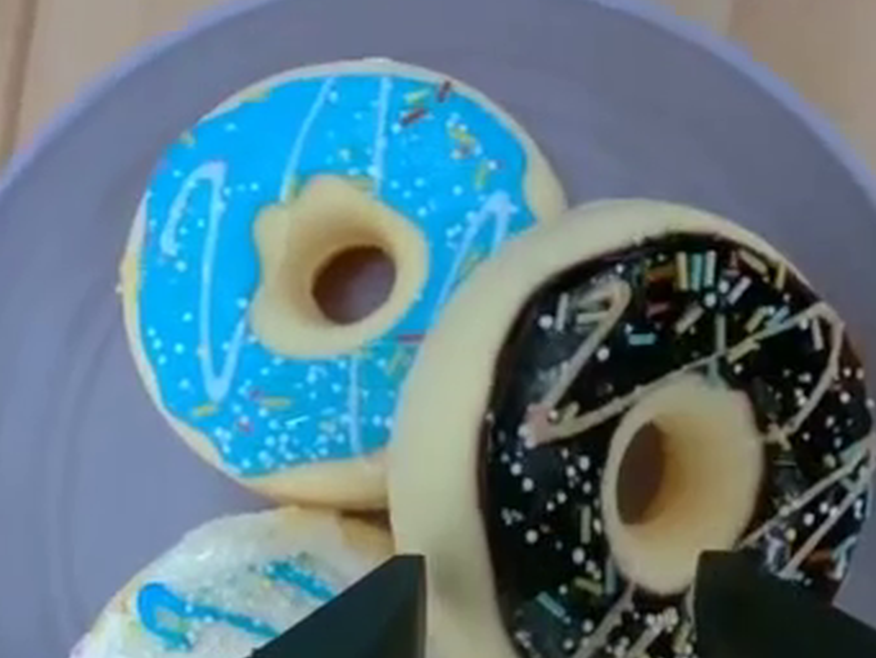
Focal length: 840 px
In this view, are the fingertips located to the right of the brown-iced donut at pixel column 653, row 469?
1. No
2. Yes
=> 1
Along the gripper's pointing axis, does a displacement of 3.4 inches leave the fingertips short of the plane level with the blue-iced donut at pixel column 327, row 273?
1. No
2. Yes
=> 1
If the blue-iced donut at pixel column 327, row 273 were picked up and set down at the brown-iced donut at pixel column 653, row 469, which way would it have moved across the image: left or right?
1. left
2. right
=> 2
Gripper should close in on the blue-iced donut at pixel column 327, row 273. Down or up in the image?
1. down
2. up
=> 2
